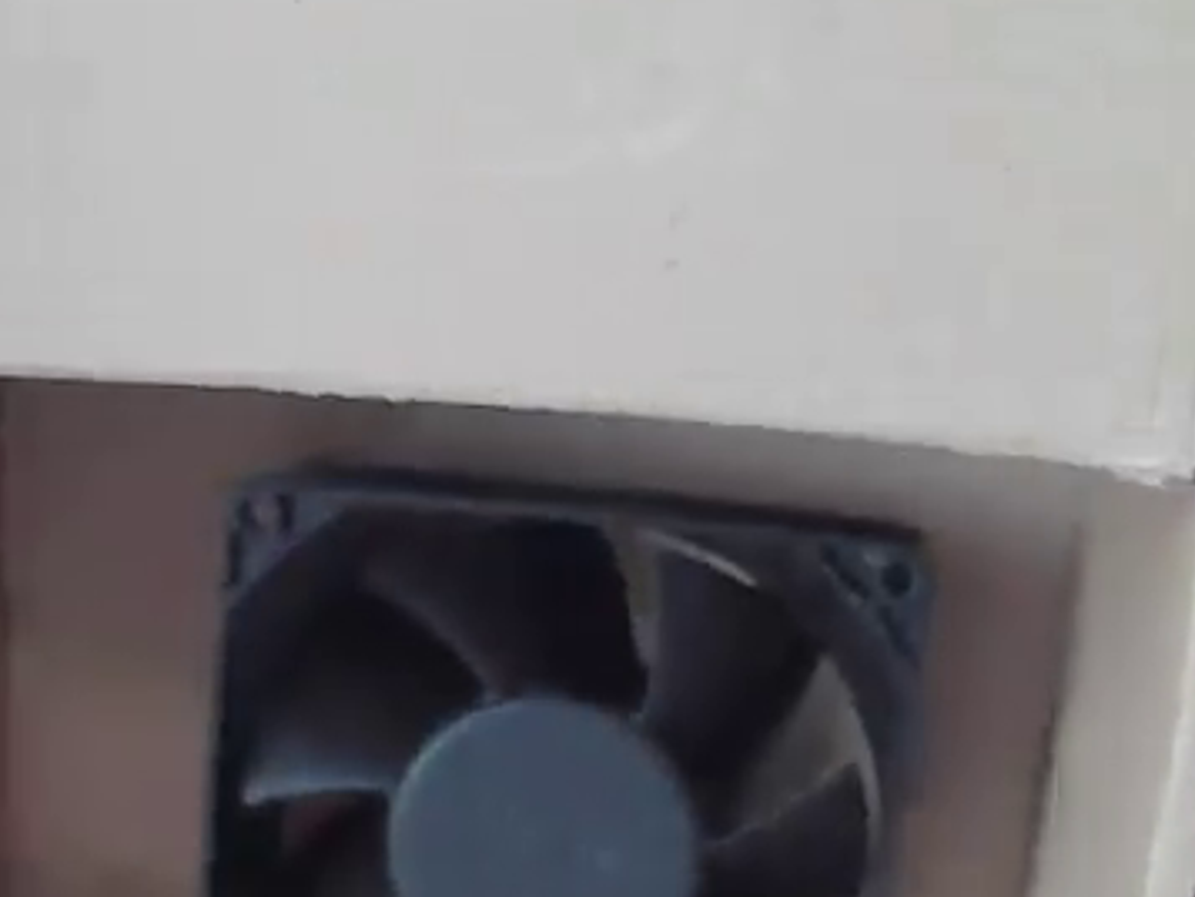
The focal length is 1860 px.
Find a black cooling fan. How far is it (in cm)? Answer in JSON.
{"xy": [560, 814], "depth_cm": 23.9}
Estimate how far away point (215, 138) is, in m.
0.168
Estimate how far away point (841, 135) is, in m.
0.152
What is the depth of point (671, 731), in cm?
23.9
